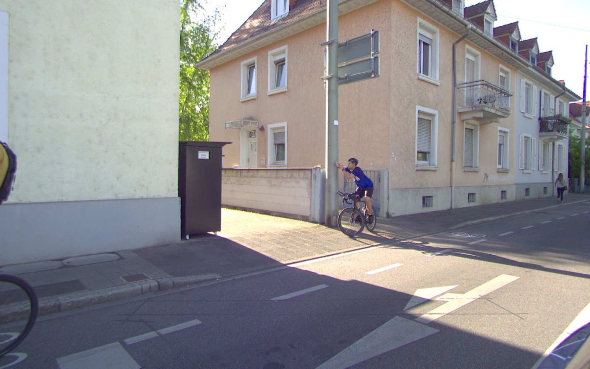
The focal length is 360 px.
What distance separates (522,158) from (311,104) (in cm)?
1424

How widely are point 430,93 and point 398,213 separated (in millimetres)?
4740

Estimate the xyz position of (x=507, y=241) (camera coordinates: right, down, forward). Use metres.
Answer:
(4.79, 1.24, 8.66)

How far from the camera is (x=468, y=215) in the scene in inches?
513

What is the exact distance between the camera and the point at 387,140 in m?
12.4

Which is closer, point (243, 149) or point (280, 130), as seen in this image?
point (280, 130)

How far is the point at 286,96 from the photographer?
15.9 metres

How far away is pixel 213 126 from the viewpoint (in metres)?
20.3

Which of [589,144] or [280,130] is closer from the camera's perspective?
[280,130]

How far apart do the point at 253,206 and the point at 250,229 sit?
146 inches

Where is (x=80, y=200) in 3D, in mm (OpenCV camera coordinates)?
(-3567, 266, 5803)

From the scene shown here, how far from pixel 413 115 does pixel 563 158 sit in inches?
885

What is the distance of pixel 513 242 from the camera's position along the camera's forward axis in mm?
8626

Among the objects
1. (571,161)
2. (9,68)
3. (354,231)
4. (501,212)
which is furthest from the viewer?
(571,161)

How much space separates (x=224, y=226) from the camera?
8.95m

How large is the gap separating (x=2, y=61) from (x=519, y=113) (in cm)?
2358

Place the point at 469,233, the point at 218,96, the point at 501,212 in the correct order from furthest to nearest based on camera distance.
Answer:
the point at 218,96 → the point at 501,212 → the point at 469,233

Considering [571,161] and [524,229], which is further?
[571,161]

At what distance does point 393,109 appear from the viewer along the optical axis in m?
12.3

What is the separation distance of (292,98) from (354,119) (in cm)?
341

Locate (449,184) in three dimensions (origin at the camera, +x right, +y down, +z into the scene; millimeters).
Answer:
(6251, -18, 15365)

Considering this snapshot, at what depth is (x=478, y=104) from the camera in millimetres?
15337

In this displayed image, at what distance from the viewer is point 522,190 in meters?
21.8
